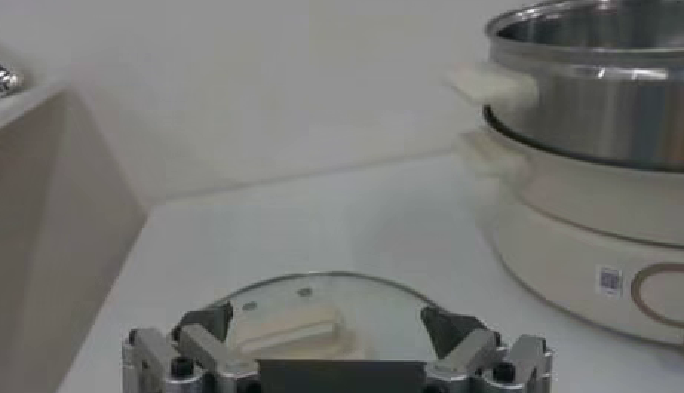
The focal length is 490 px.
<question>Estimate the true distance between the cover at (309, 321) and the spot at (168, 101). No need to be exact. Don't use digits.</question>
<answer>four hundred twenty-six millimetres</answer>
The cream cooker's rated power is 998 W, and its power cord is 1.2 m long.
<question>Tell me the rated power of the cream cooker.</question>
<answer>The cream cooker's rated power is 998 W.</answer>
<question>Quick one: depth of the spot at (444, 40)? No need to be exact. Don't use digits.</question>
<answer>six hundred fifty-nine millimetres</answer>
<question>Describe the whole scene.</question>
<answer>A white surface in front of a plain pale wall holds a cream-coloured electric cooker with a stainless steel pot stacked on it at the right. A clear round lid with a cream handle lies at the bottom, between the two fingers of a gripper. On the left is a beige-grey panel with a bit of shiny metal at its top edge.</answer>
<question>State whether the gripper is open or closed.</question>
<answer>Open</answer>
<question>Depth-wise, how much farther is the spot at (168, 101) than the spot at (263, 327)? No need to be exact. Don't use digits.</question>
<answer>two hundred ninety-six millimetres</answer>
